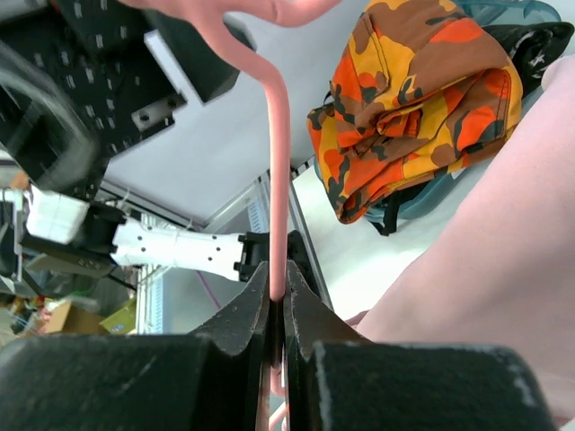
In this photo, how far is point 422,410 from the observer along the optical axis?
0.098 feet

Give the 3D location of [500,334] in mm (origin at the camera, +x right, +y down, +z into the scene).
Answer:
(89, 48, 145)

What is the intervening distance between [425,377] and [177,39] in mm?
208

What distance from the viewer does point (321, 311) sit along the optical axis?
91 mm

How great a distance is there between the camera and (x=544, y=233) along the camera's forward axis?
0.128 m

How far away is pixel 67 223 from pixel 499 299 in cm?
45.7

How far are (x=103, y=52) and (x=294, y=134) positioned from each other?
606 mm

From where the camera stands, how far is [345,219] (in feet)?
1.713

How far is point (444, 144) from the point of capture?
42.2 cm

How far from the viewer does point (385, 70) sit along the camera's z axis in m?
0.463

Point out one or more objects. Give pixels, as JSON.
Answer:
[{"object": "hanger", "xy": [277, 162]}]

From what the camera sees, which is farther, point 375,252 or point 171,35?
point 375,252

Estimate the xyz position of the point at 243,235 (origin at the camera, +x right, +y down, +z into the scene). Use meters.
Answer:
(-0.070, 0.027, 0.555)

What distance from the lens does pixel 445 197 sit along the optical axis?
52.9cm

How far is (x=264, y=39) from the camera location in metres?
0.602

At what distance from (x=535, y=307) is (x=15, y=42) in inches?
10.72

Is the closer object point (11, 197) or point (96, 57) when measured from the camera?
point (96, 57)

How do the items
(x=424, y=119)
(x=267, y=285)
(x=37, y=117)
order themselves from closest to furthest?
(x=267, y=285) → (x=37, y=117) → (x=424, y=119)
